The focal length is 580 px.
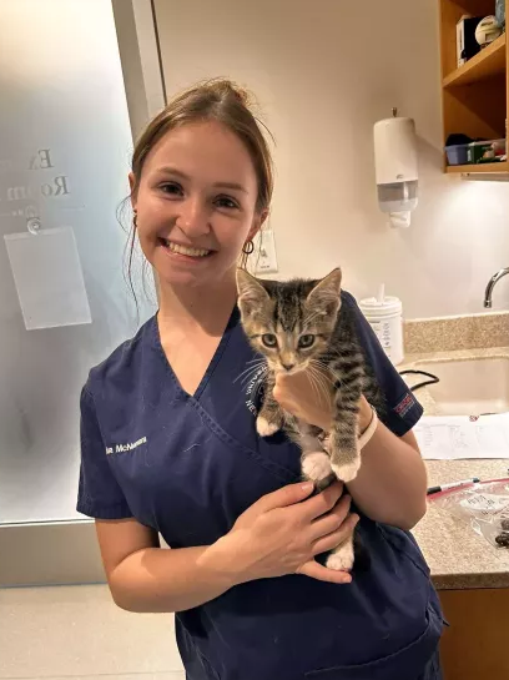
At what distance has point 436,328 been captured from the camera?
7.48ft

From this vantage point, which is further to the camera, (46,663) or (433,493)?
(46,663)

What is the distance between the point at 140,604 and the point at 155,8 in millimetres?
1984

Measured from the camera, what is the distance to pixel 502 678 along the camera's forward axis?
1.15 m

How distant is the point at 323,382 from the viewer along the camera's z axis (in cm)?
89

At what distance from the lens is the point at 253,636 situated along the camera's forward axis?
88cm

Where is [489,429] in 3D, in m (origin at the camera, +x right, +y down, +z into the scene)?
(0.69, 0.26, 1.70)

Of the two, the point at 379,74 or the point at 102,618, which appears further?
the point at 102,618

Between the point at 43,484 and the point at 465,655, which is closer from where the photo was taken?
the point at 465,655

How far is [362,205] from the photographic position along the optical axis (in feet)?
7.23

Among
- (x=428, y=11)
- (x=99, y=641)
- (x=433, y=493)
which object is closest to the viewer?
(x=433, y=493)

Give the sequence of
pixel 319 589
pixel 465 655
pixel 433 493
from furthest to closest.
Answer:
1. pixel 433 493
2. pixel 465 655
3. pixel 319 589

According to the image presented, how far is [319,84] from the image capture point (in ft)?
6.90

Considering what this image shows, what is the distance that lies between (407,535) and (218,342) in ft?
1.50

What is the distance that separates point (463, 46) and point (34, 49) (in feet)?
5.26

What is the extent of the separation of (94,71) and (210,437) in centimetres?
193

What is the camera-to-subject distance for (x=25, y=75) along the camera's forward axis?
2.31m

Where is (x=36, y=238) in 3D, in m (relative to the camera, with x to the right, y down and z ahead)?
(-0.91, -0.42, 2.45)

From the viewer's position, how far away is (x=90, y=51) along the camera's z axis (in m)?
2.27

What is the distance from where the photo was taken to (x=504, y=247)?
220cm

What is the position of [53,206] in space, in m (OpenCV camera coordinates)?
(-0.83, -0.55, 2.42)

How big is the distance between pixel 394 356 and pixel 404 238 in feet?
1.48

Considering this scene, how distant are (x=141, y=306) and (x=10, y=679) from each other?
1.55 metres
